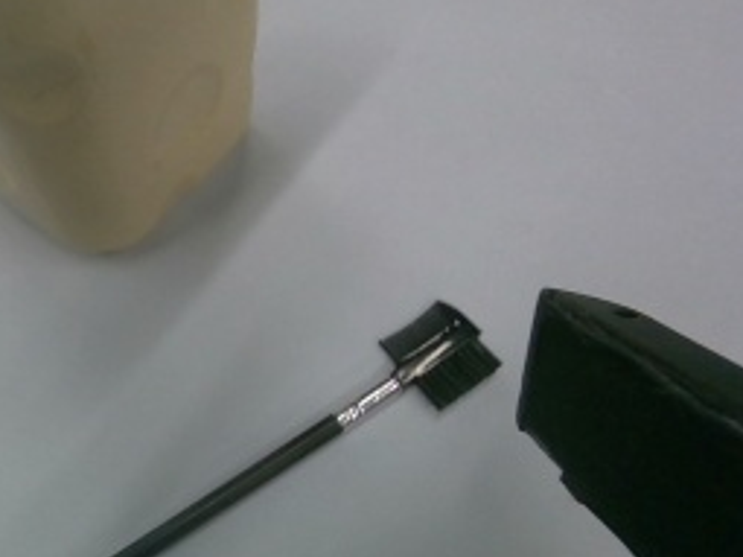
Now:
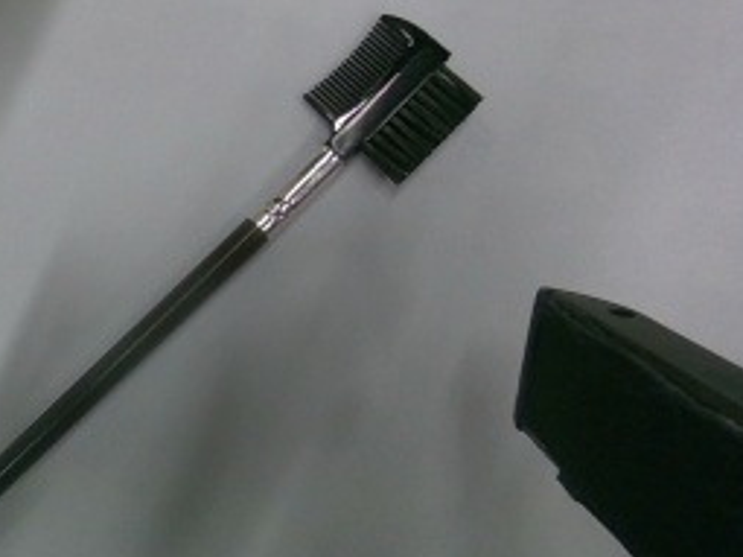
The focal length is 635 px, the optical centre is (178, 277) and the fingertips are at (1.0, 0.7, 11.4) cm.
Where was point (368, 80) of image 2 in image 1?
[423, 339]
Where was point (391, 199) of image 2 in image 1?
[435, 421]
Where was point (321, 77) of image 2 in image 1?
[392, 332]
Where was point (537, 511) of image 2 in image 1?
out of view
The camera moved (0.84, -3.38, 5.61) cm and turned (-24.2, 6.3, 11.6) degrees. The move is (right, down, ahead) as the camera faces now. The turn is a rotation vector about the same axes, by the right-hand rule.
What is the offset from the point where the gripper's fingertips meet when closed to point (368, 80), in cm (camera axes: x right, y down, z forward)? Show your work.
Match in image 1: (423, 339)
Lens distortion: small
With the camera's turn undone = (423, 339) rotated by (24.2, -6.3, -11.6) degrees = (338, 21)
Shift in y = 21 − 80 = -59 px
Pixels from centre = 21 − 277 = -256 px
Depth = (focal length × move down − pixels from centre × move ahead) ÷ shift = (635 × (-3.38) − (-256) × 5.61) ÷ (-59) = (-2146.3 − (-1436.16)) ÷ (-59) = -710.14 ÷ (-59) = 12.0 cm
Right of the camera = (x − centre x) × depth ÷ focal length = (368 − 178) × 12.0 ÷ 635 = 3.6 cm
Down from the camera = (y − centre y) × depth ÷ focal length = (80 − 277) × 12.0 ÷ 635 = -3.7 cm
Offset = (right, down, depth) − fingertips = (3.6, -3.7, 12.0) − (1.0, 0.7, 11.4) = (2.6, -4.4, 0.6) cm
Between the fingers? no
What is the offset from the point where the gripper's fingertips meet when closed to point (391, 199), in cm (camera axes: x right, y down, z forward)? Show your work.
Match in image 1: (435, 421)
Lens distortion: small
With the camera's turn undone = (435, 421) rotated by (24.2, -6.3, -11.6) degrees = (355, 103)
Shift in y = 103 − 199 = -96 px
Pixels from centre = 103 − 277 = -174 px
Depth = (focal length × move down − pixels from centre × move ahead) ÷ shift = (635 × (-3.38) − (-174) × 5.61) ÷ (-96) = (-2146.3 − (-976.14)) ÷ (-96) = -1170.16 ÷ (-96) = 12.2 cm
Right of the camera = (x − centre x) × depth ÷ focal length = (391 − 178) × 12.2 ÷ 635 = 4.1 cm
Down from the camera = (y − centre y) × depth ÷ focal length = (199 − 277) × 12.2 ÷ 635 = -1.5 cm
Offset = (right, down, depth) − fingertips = (4.1, -1.5, 12.2) − (1.0, 0.7, 11.4) = (3.1, -2.2, 0.8) cm
Between the fingers? no
